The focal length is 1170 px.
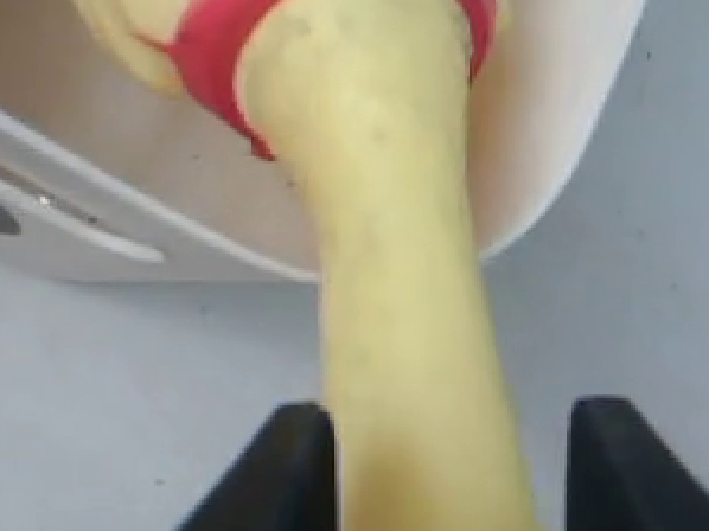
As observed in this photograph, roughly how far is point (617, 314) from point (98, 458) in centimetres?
17.9

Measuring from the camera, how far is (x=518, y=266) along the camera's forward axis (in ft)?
1.225

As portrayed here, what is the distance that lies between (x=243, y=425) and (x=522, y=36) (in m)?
0.146

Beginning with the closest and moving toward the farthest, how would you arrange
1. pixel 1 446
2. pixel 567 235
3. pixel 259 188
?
1. pixel 1 446
2. pixel 259 188
3. pixel 567 235

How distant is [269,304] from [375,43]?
18.4 centimetres

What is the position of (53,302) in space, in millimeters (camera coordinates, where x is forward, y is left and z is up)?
(301, 74, -9)

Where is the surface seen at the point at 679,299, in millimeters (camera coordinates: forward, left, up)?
(406, -114, -12)

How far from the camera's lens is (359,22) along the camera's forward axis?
0.152 meters

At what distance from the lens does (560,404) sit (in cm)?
37.6

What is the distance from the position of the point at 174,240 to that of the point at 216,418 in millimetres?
148

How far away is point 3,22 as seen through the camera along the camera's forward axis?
0.298 metres

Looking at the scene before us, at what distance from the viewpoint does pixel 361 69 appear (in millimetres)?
149

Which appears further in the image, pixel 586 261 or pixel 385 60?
pixel 586 261

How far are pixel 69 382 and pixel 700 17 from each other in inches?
10.41

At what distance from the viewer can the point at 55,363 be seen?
11.82 inches

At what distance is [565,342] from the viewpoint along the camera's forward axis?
0.380 meters

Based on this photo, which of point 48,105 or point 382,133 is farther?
point 48,105

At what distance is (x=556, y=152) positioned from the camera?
0.201m

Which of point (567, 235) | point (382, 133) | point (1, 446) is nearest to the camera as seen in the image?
point (382, 133)

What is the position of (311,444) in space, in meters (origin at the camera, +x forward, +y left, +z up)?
(0.106, 0.004, -0.016)

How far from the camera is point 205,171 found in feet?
1.042

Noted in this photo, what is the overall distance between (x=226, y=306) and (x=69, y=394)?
46 mm

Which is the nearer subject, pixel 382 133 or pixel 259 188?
pixel 382 133
